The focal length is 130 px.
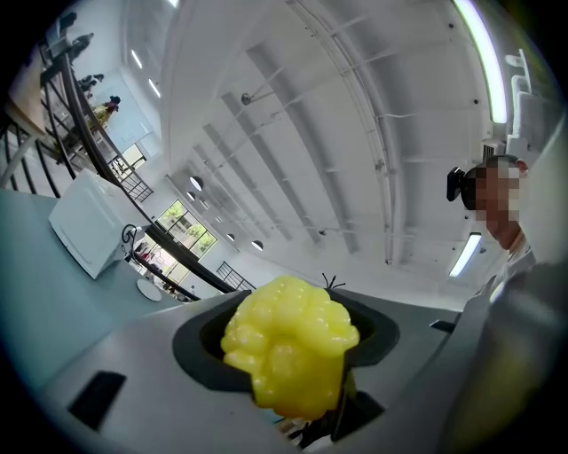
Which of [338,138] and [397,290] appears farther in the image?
[397,290]

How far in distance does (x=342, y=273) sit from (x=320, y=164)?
3.32m

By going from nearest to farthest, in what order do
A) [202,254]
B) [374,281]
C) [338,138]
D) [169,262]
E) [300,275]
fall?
[338,138] < [374,281] < [300,275] < [169,262] < [202,254]

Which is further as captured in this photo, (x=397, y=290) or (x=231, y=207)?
(x=231, y=207)

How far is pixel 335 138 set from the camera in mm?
2070

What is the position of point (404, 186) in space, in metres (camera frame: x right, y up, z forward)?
(1.997, 0.659, 1.773)

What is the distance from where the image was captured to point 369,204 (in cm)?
264.3

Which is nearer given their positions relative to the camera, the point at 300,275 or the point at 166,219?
the point at 300,275

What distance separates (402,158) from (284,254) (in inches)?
208.66

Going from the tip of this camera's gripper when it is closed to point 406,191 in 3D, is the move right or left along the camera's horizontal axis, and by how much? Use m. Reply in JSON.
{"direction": "right", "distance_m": 2.144}

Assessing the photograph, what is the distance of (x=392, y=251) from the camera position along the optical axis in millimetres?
2816

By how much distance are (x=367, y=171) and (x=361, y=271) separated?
116.16 inches

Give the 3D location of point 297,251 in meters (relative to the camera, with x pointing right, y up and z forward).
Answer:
(0.525, -1.102, 5.644)

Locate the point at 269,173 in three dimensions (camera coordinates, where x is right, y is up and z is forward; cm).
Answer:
(-47.4, 154.6, 377.9)

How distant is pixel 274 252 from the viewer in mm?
6351

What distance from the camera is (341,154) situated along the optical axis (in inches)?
87.96

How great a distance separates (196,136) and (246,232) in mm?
5361

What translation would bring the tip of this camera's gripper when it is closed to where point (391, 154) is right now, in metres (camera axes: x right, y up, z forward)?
(1.525, 1.080, 1.389)

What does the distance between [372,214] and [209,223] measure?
7.26 m

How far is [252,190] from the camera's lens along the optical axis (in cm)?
470.2

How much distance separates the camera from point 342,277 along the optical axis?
12.743 ft

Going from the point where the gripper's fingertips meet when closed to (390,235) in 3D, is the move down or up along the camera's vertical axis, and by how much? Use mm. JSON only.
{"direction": "down", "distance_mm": 154}

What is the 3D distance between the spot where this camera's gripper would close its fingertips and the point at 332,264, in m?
4.73

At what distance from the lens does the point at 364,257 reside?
3.89 m

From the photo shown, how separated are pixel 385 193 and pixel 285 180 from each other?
253.0 cm

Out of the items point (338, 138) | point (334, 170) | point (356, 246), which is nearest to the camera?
point (338, 138)

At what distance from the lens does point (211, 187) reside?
6.19m
